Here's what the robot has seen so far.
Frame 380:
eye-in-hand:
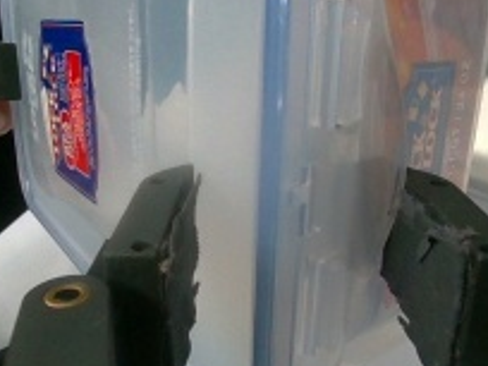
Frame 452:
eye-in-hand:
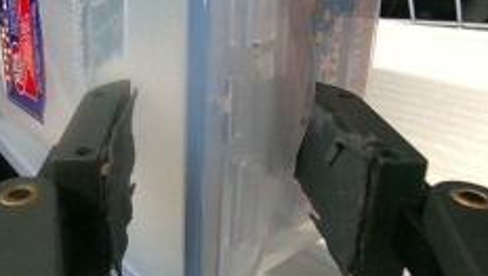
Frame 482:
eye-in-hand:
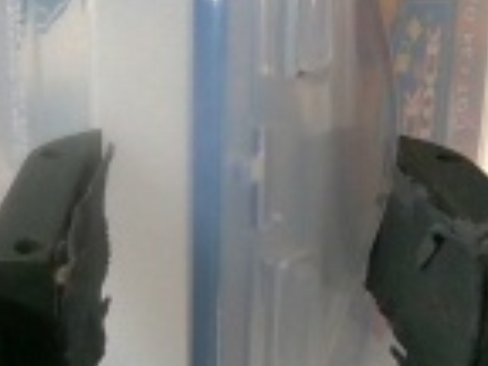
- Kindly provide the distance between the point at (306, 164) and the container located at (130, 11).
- about 30 millimeters
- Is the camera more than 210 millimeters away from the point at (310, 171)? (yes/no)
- no
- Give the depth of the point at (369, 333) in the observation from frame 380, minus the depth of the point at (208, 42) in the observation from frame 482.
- 33 millimeters
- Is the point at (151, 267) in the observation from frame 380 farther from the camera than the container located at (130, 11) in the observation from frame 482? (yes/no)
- no
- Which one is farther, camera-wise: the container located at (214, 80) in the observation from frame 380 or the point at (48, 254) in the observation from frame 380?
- the point at (48, 254) in the observation from frame 380
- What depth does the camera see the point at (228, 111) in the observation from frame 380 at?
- about 89 millimeters
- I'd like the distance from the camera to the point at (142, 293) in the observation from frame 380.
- about 72 millimeters
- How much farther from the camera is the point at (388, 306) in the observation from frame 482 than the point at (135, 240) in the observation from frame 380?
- 24 millimeters
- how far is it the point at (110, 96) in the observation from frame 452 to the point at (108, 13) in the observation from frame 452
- about 30 millimeters
